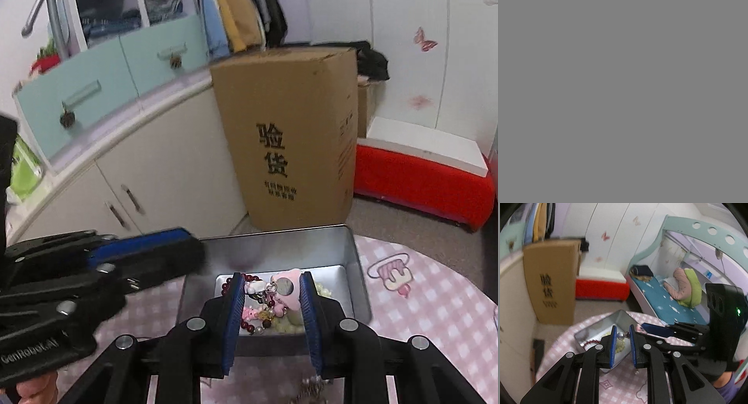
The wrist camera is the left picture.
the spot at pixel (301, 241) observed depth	21.4 cm.
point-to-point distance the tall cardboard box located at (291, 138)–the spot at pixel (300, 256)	61.7 cm.
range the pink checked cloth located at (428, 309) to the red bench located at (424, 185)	99.3 cm.
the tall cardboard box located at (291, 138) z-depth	77.9 cm.
